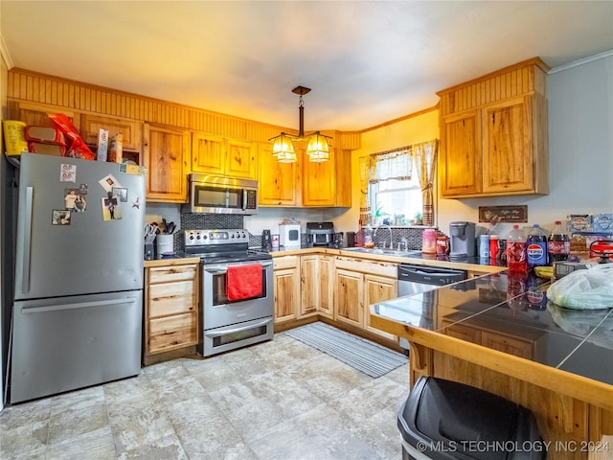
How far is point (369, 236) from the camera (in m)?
3.938
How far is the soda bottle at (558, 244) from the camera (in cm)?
210.5
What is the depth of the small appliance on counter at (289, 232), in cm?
404.3
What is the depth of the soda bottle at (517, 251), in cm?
216.2
